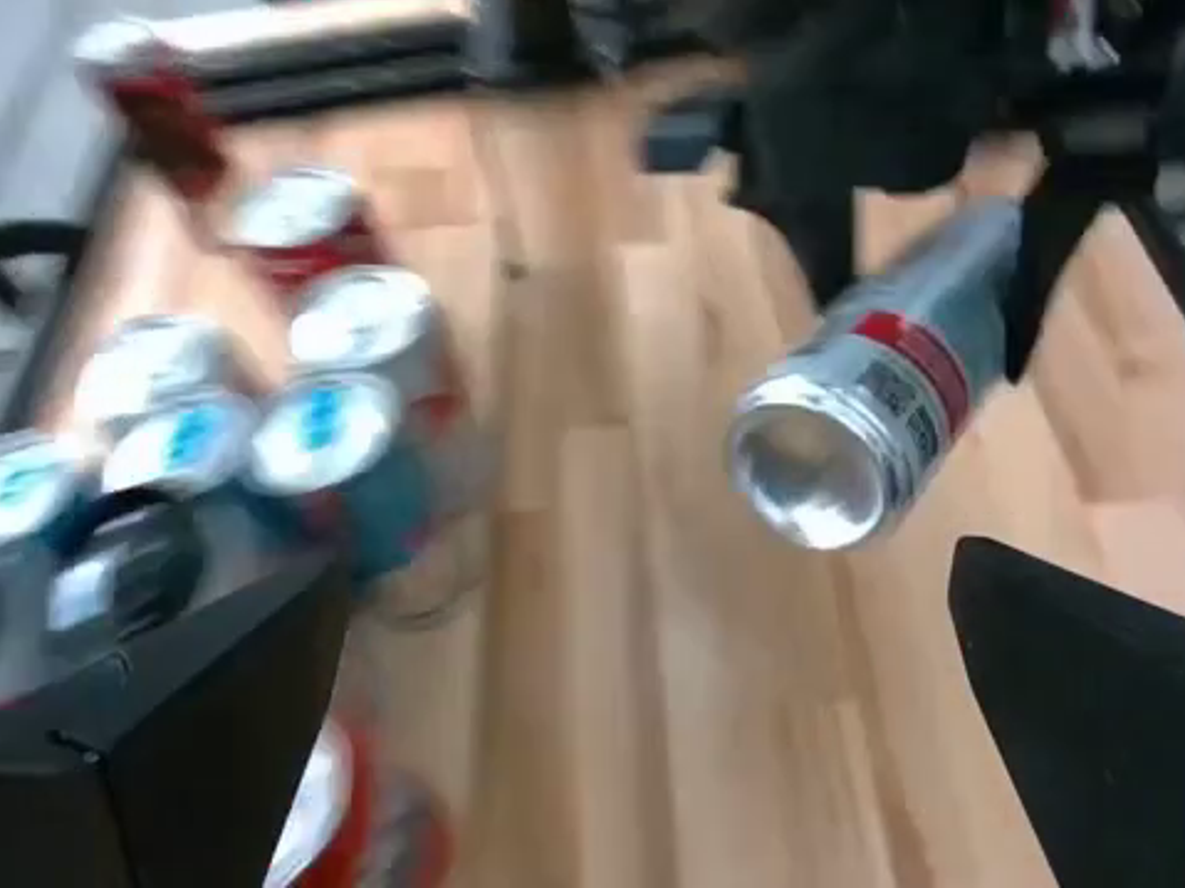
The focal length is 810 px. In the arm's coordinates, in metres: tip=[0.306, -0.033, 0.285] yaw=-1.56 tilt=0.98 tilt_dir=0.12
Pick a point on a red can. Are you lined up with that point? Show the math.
Red can: at (305, 236)
Going straight down, the gripper lands at: (687, 883)
Gap right in the picture: about -0.138 m
Gap up in the picture: about 0.229 m
Picture right, in the arm's axes = (cos(yaw), sin(yaw)) = (cos(-1.56), sin(-1.56)) = (0.011, -1.000)
Picture up, in the arm's axes = (-sin(yaw), cos(yaw)) = (1.000, 0.011)
Move = gap right * picture right + gap up * picture up = -0.138 * (0.011, -1.000) + 0.229 * (1.000, 0.011) = (0.227, 0.141) m
Target = tip + move = (0.306, -0.033) + (0.227, 0.141) = (0.533, 0.108) m
Length of the move = sqrt(0.227^2 + 0.141^2) = 0.267 m
Lined up (within 0.02 m)? 0.267 >= 0.02, so no
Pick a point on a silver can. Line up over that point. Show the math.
Silver can: at (854, 416)
Going straight down, the gripper lands at: (687, 883)
Gap right in the picture: about 0.057 m
Gap up in the picture: about 0.079 m
Picture right, in the arm's axes = (cos(yaw), sin(yaw)) = (cos(-1.56), sin(-1.56)) = (0.011, -1.000)
Picture up, in the arm's axes = (-sin(yaw), cos(yaw)) = (1.000, 0.011)
Move = gap right * picture right + gap up * picture up = 0.057 * (0.011, -1.000) + 0.079 * (1.000, 0.011) = (0.080, -0.056) m
Target = tip + move = (0.306, -0.033) + (0.080, -0.056) = (0.386, -0.089) m
Length of the move = sqrt(0.080^2 + (-0.056)^2) = 0.098 m
Lined up before moving (within 0.02 m)? 0.098 >= 0.02, so no
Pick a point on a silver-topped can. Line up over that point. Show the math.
Silver-topped can: at (337, 463)
Going straight down, the gripper lands at: (687, 883)
Gap right in the picture: about -0.101 m
Gap up in the picture: about 0.105 m
Picture right, in the arm's axes = (cos(yaw), sin(yaw)) = (cos(-1.56), sin(-1.56)) = (0.011, -1.000)
Picture up, in the arm's axes = (-sin(yaw), cos(yaw)) = (1.000, 0.011)
Move = gap right * picture right + gap up * picture up = -0.101 * (0.011, -1.000) + 0.105 * (1.000, 0.011) = (0.104, 0.102) m
Target = tip + move = (0.306, -0.033) + (0.104, 0.102) = (0.410, 0.069) m
Length of the move = sqrt(0.104^2 + 0.102^2) = 0.146 m
Lined up before moving (within 0.02 m)? 0.146 >= 0.02, so no
